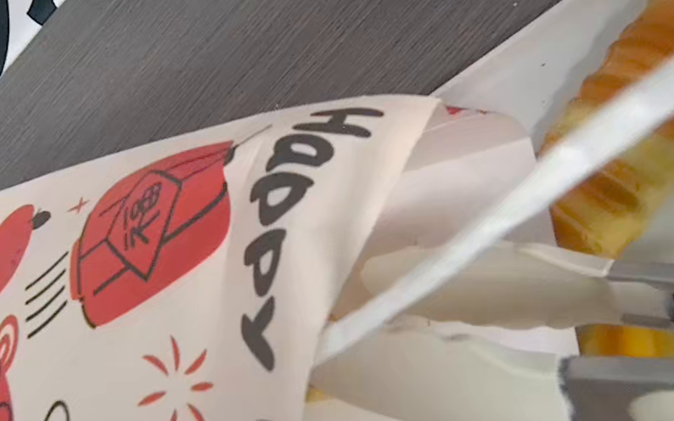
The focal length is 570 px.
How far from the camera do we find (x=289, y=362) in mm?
96

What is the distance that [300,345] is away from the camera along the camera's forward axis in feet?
0.319

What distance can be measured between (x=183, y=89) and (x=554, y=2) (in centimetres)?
21.5

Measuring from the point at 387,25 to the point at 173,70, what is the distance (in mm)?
142

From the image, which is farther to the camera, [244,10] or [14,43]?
[14,43]

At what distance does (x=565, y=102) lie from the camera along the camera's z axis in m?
0.280

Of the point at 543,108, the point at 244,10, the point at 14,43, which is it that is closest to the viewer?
the point at 543,108

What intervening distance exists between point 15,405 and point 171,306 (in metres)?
0.073

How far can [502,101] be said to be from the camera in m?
0.287

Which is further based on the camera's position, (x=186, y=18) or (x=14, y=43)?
(x=14, y=43)

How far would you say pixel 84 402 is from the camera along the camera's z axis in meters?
0.133

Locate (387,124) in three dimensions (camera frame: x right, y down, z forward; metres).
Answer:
(0.009, -0.016, 0.118)

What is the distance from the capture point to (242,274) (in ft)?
0.366

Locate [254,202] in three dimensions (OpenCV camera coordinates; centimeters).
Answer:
(-1.8, -0.2, 11.8)

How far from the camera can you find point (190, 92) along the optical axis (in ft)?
1.176

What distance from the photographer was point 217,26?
36.6 centimetres

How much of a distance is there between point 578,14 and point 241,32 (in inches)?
7.37
